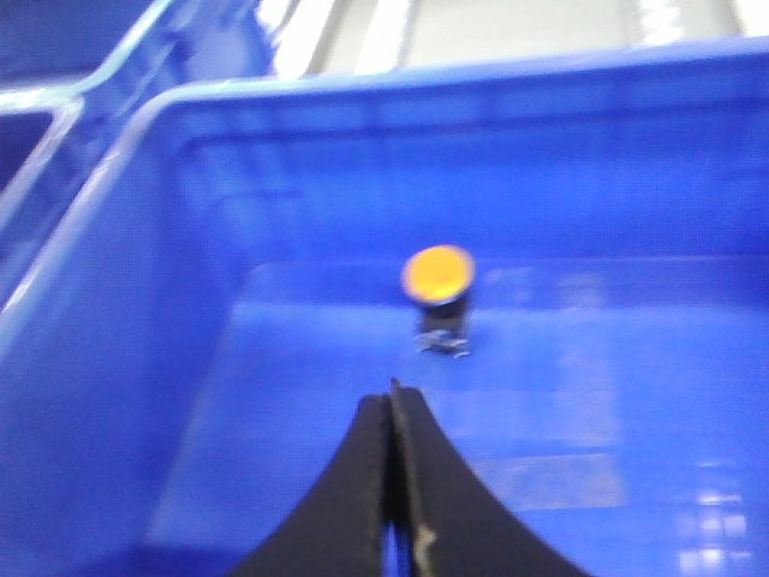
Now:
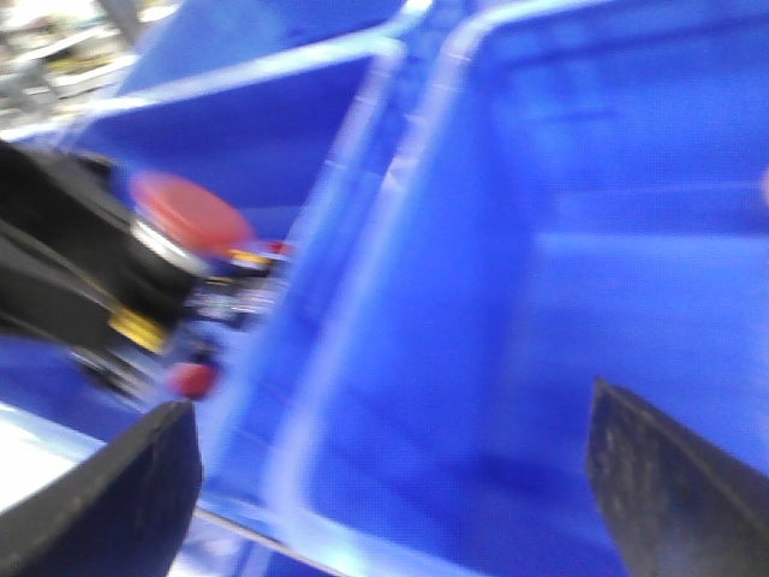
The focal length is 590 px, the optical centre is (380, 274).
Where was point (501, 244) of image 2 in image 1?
[181, 315]
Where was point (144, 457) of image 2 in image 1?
on the gripper
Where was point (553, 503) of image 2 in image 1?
out of view
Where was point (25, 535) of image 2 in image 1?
on the gripper
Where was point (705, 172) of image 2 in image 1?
[372, 249]
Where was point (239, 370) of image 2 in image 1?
out of view
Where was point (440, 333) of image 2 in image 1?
[92, 419]
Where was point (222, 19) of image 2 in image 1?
out of view
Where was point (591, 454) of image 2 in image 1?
on the gripper
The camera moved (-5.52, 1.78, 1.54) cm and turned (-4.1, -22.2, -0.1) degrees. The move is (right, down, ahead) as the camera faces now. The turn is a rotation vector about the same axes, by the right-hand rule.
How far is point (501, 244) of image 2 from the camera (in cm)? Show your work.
In image 1: (181, 315)
Lens distortion: small
With the camera's turn undone = (181, 315) rotated by (4.1, 22.2, 0.1) degrees = (417, 271)
Parallax in x = 417 - 501 = -84 px
Pixels from centre = 417 - 380 = 37 px
Depth = (focal length * move right - pixels from centre * move ahead) / parallax = (590 * (-5.52) - 37 * 1.54) / (-84) = (-3256.8 - 56.98) / (-84) = -3313.78 / (-84) = 39.4 cm
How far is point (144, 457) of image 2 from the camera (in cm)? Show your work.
In image 1: it moves with the camera, so can't triangulate
Depth: about 9.3 cm
